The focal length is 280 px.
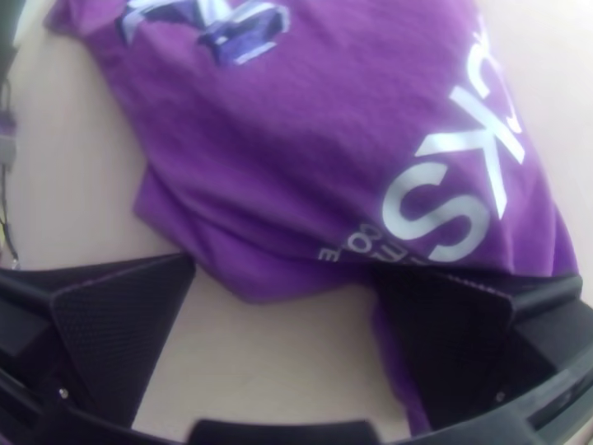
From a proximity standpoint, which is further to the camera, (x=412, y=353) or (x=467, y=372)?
(x=412, y=353)

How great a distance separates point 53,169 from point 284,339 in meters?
0.270

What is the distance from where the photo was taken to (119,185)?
0.168 metres

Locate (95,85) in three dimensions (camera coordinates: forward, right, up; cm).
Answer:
(17.5, -17.3, 11.2)

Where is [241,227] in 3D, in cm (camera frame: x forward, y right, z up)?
(11.7, -2.3, -0.2)

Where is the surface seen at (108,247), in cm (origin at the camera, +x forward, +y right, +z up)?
(17.8, -13.9, -2.3)

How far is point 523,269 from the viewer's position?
86mm

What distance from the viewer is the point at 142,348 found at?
0.227ft

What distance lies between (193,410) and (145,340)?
0.149m

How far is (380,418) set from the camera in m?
0.130

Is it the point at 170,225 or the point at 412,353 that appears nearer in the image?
the point at 412,353

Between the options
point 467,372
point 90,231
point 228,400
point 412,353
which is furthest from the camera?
point 90,231

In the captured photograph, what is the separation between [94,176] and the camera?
178 millimetres

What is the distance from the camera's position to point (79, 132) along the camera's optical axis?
0.603 ft

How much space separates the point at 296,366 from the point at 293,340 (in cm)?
1.7

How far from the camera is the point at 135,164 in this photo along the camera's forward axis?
6.36 inches

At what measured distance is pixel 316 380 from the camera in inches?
5.47

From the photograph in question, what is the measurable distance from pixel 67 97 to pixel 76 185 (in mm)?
96

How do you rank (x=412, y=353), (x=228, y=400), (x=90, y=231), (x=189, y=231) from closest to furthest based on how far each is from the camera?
(x=412, y=353) < (x=189, y=231) < (x=228, y=400) < (x=90, y=231)

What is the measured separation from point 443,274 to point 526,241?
0.056 m

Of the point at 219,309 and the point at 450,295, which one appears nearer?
the point at 450,295

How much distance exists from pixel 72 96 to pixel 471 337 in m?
0.324

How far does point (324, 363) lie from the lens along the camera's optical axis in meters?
0.137
